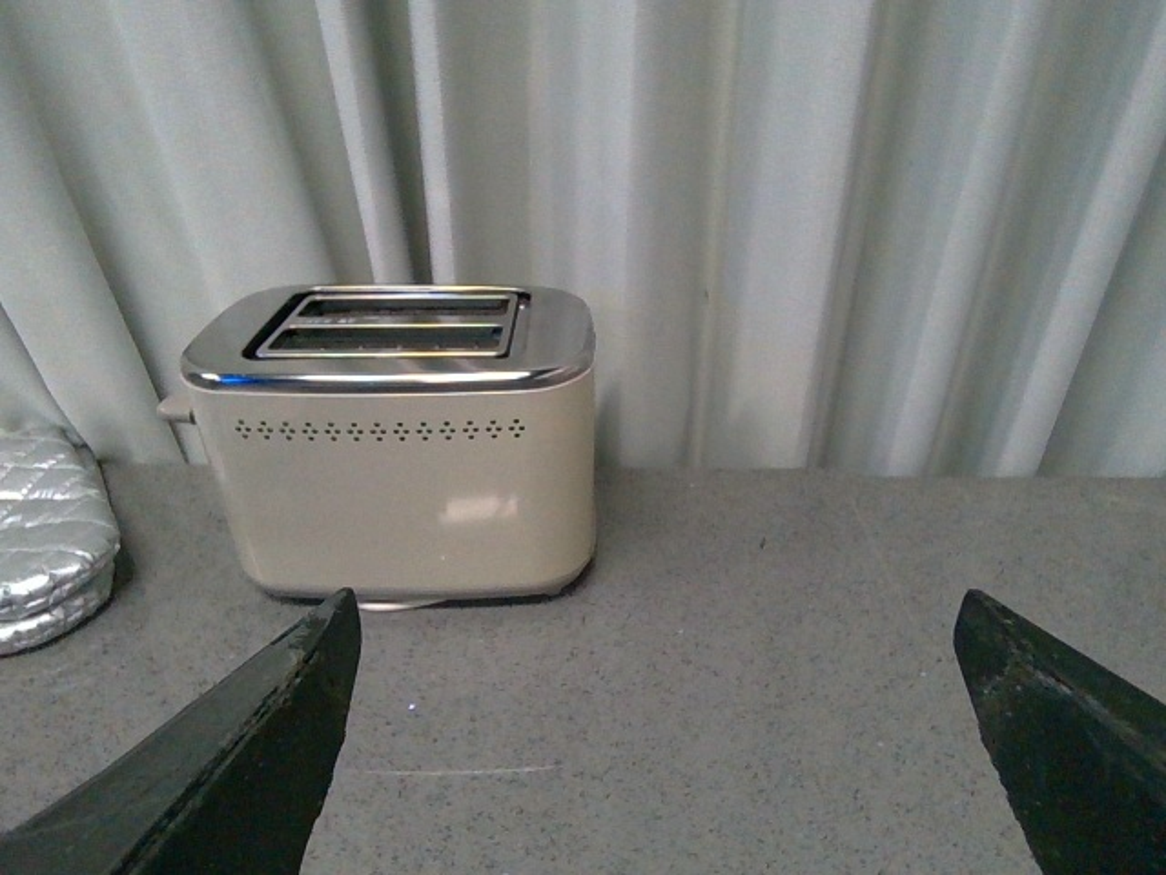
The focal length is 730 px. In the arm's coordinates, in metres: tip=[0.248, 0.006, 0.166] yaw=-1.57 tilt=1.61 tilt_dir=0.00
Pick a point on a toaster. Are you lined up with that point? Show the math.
Toaster: at (410, 454)
Where the gripper would land, going straight down: below the picture
Offset right in the picture ~ -0.114 m
Offset up in the picture ~ 0.297 m
Picture right, in the arm's axes = (cos(yaw), sin(yaw)) = (cos(-1.57), sin(-1.57)) = (0.001, -1.000)
Picture up, in the arm's axes = (-sin(yaw), cos(yaw)) = (1.000, 0.001)
Move = offset right * picture right + offset up * picture up = -0.114 * (0.001, -1.000) + 0.297 * (1.000, 0.001) = (0.297, 0.114) m
Goal = tip + move = (0.248, 0.006) + (0.297, 0.114) = (0.545, 0.120) m
Length of the move = sqrt(0.297**2 + 0.114**2) = 0.318 m
Lined up (within 0.02 m)? 0.318 >= 0.02, so no
